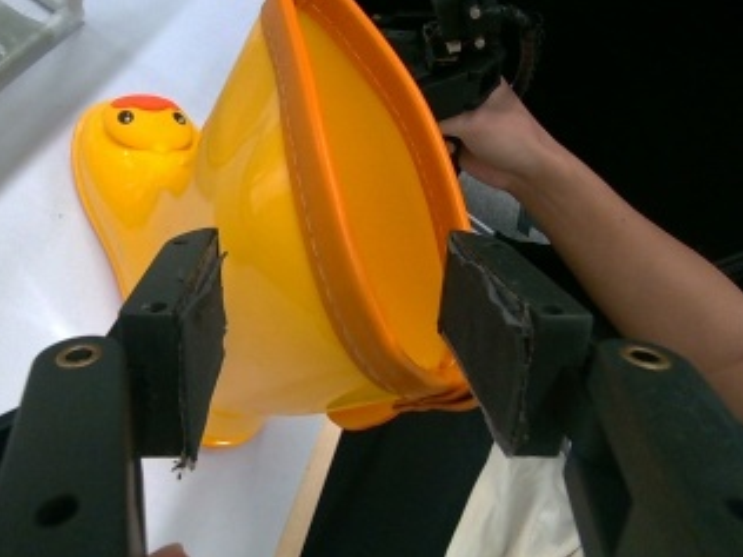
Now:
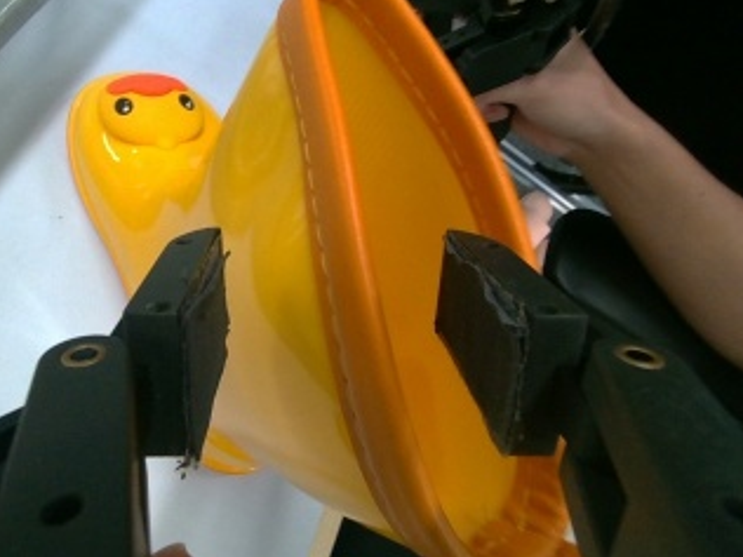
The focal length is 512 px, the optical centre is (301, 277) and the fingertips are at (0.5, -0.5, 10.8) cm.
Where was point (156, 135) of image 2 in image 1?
[152, 141]
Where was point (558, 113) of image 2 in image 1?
[495, 146]
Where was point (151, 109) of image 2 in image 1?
[149, 120]
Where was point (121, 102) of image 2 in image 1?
[123, 113]
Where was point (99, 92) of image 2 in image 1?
[104, 108]
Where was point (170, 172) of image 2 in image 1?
[165, 175]
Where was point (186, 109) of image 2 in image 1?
[179, 123]
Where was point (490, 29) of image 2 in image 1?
[434, 71]
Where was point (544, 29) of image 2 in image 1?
[476, 71]
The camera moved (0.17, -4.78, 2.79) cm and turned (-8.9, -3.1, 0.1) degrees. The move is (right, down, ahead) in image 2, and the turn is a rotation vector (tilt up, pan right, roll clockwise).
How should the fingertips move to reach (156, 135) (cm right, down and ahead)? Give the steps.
Same point in image 1: (152, 141)
Lens distortion: small
Corrected for the turn = (152, 141) rotated by (8.9, 3.1, -0.1) degrees = (174, 54)
Shift in y = 54 - 135 = -81 px
Pixels from centre = 54 - 277 = -223 px
Depth = (focal length * move down - pixels from centre * move ahead) / shift = (512 * (-4.78) - (-223) * 2.79) / (-81) = (-2447.36 - (-622.17)) / (-81) = -1825.19 / (-81) = 22.5 cm
Right of the camera = (x - centre x) * depth / focal length = (156 - 301) * 22.5 / 512 = -6.4 cm
Down from the camera = (y - centre y) * depth / focal length = (135 - 277) * 22.5 / 512 = -6.2 cm
Offset = (right, down, depth) - fingertips = (-6.4, -6.2, 22.5) - (0.5, -0.5, 10.8) = (-6.9, -5.7, 11.7) cm
Between the fingers? no
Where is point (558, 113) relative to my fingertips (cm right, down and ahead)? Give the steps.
Same point in image 1: (495, 146)
Lens distortion: small
Corrected for the turn = (495, 146) rotated by (8.9, 3.1, -0.1) degrees = (539, 52)
Shift in y = 52 - 113 = -61 px
Pixels from centre = 52 - 277 = -225 px
Depth = (focal length * move down - pixels from centre * move ahead) / shift = (512 * (-4.78) - (-225) * 2.79) / (-61) = (-2447.36 - (-627.75)) / (-61) = -1819.61 / (-61) = 29.8 cm
Right of the camera: about 15.1 cm
Down from the camera: about -9.6 cm
Offset = (right, down, depth) - fingertips = (15.1, -9.6, 29.8) - (0.5, -0.5, 10.8) = (14.6, -9.1, 19.0) cm
Between the fingers? no
